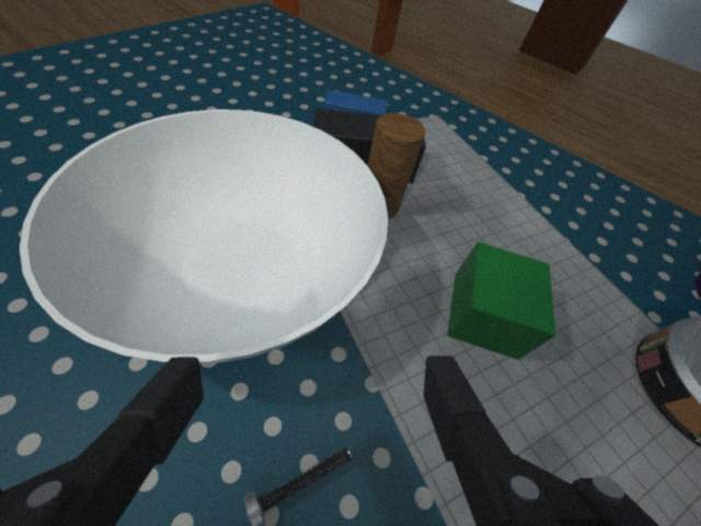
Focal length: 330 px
Estimate depth: the block @ 502,301. [inches] Tell me briefly. It's roughly 8.0 inches from the lens.
Estimate depth: the bolt @ 279,494. [inches] Tell me briefly. It's roughly 6.3 inches from the lens.
Estimate depth: the cylinder @ 394,156. [inches] Tell me briefly. It's roughly 9.4 inches from the lens.
Estimate depth: the bowl @ 204,236. [inches] Tell me briefly. It's roughly 9.9 inches from the lens.
Estimate depth: point 387,302. [inches] Tell me briefly. It's roughly 9.5 inches from the lens.
Estimate depth: point 567,155. [inches] Tell me briefly. It's roughly 15.7 inches from the lens.
Quick one: how much further out is point 564,431 than point 33,475 in inches? Tell me briefly. Approximately 1.8 inches.
Tell me how far into the scene point 292,295 sits, measured from the camera. [inches] Tell me briefly. About 9.0 inches from the camera.
